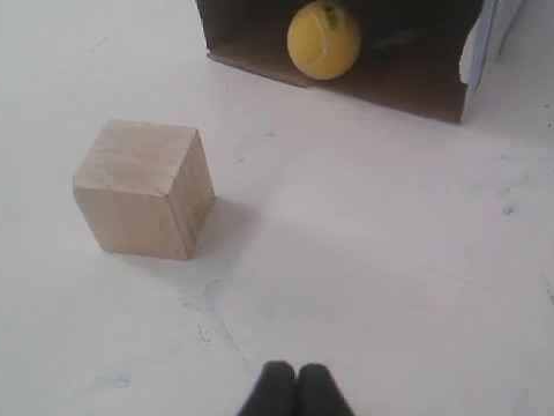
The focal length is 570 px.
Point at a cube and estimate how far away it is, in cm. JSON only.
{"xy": [142, 187], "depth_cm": 33.0}
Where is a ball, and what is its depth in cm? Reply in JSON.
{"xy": [324, 34], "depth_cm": 45.3}
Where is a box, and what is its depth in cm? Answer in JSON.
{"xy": [429, 51], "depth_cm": 50.8}
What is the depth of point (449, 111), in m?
0.451
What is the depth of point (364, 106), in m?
0.470
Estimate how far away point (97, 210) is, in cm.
34.9
